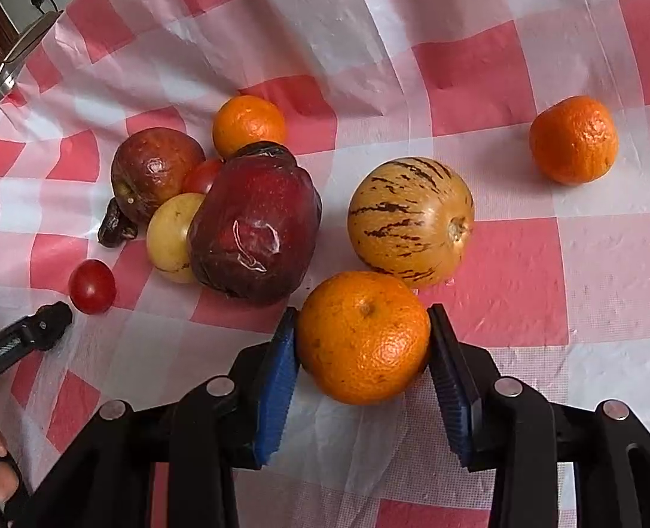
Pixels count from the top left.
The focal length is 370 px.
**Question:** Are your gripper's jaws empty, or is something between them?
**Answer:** An orange citrus fruit is between the jaws.

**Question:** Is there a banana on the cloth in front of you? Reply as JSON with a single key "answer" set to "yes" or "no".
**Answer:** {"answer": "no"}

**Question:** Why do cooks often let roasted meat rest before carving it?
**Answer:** Resting helps the meat hold on to its juices, so less runs out when it is cut.

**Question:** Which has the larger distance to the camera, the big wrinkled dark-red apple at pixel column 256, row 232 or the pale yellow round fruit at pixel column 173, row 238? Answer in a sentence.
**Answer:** That's the pale yellow round fruit.

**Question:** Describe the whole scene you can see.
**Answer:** Several pieces of fruit are spread over a red and white checked cloth, including orange citrus fruits, a pale yellow fruit with dark streaks and a cluster of red and yellow ones. A black gripper reaches in from the bottom edge, and parts of another dark device and someone's hand show at the left.

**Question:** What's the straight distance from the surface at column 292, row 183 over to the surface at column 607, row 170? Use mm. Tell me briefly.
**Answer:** Just about 132 millimetres.

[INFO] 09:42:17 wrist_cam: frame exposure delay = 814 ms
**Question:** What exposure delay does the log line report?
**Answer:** 814 ms

